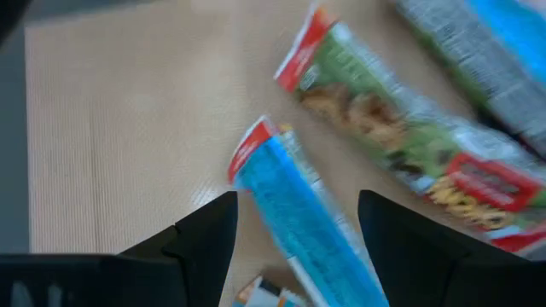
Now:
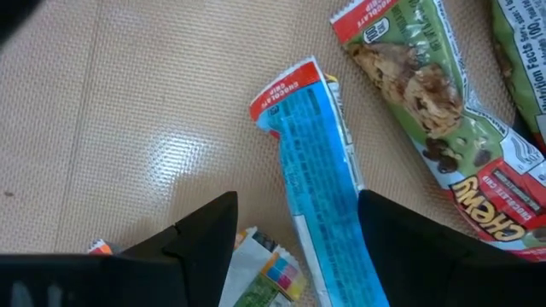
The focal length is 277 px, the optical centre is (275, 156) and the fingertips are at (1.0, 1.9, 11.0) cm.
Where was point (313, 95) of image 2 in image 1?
[270, 149]
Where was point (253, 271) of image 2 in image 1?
out of view
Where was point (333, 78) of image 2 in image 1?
[288, 127]
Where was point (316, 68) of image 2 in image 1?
[268, 125]
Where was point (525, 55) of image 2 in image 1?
[451, 53]
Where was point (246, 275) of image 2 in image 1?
out of view
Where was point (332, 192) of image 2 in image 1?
[313, 229]
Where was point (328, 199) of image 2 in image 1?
[312, 236]
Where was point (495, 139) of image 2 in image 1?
[448, 137]
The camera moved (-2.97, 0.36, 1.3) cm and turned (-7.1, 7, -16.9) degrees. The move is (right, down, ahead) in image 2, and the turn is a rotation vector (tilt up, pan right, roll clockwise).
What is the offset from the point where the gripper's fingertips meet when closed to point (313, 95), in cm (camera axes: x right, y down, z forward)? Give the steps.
Match in image 1: (270, 149)
Lens distortion: small
Corrected for the turn = (270, 149) rotated by (7.1, -7, 16.9) degrees = (244, 108)
Disparity in x = 244 - 313 = -69 px
Pixels from centre = 244 - 275 = -31 px
Depth = (focal length · move right - pixels from centre · move ahead) / disparity = (277 · (-2.97) - (-31) · 1.3) / (-69) = (-822.69 - (-40.3)) / (-69) = -782.39 / (-69) = 11.3 cm
Right of the camera = (x - centre x) · depth / focal length = (313 - 275) · 11.3 / 277 = 1.6 cm
Down from the camera = (y - centre y) · depth / focal length = (95 - 156) · 11.3 / 277 = -2.5 cm
Offset = (right, down, depth) - fingertips = (1.6, -2.5, 11.3) - (1.0, 1.9, 11.0) = (0.6, -4.4, 0.3) cm
Between the fingers? no
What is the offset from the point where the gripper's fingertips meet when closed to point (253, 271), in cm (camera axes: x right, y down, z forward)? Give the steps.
Match in image 1: out of view, so can't triangulate
Depth ≈ 11.7 cm
Right of the camera = (x - centre x) · depth / focal length = (253 - 275) · 11.7 / 277 = -0.9 cm
Down from the camera = (y - centre y) · depth / focal length = (271 - 156) · 11.7 / 277 = 4.9 cm
Offset = (right, down, depth) - fingertips = (-0.9, 4.9, 11.7) - (1.0, 1.9, 11.0) = (-1.9, 3.0, 0.7) cm
Between the fingers? no
